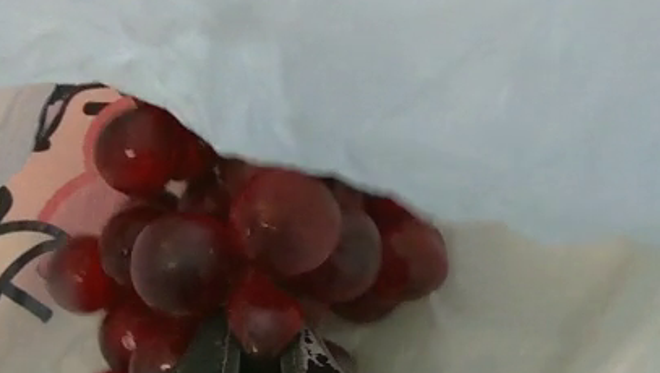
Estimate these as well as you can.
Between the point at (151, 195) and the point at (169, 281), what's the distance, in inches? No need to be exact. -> About 1 inch.
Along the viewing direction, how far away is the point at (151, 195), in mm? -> About 140 millimeters.
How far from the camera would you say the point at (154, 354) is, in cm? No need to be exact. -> About 13 centimeters.
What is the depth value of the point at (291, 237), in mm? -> About 122 millimeters.
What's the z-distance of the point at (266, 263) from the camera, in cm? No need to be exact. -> About 12 centimeters.
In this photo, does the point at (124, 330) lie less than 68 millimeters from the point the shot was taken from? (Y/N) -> N.
